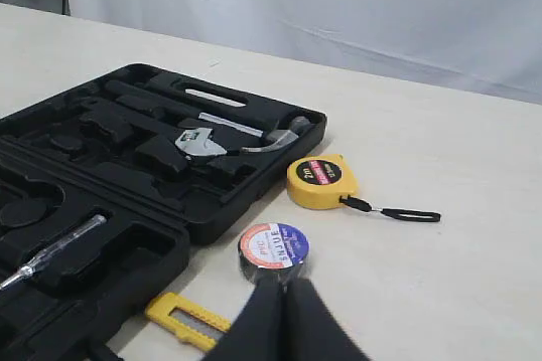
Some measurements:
**The black tape roll at pixel <273, 249>: still ahead of the fingertips after they advance 0.3 m in the direction they face? Yes or no?**
no

**Can you confirm the yellow-black utility knife at pixel <187, 317> lies to the right of the end effector? Yes or no?**
no

**Tell me the gap between the fingertips and the yellow tape measure at pixel <318, 180>.**
about 0.332 m

**Still short of the yellow-black utility knife at pixel <187, 317> after the jaws advance 0.09 m straight ahead? Yes or no?**
yes

